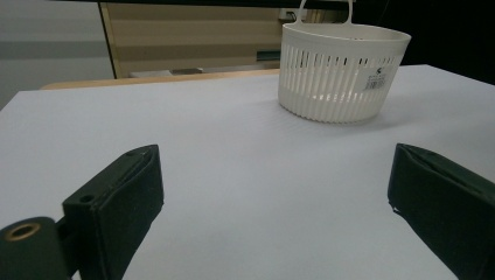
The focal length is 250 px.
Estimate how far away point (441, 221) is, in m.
0.073
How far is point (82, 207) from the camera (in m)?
0.055
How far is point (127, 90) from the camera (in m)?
0.374
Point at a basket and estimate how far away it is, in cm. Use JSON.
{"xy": [341, 70], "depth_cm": 27.6}
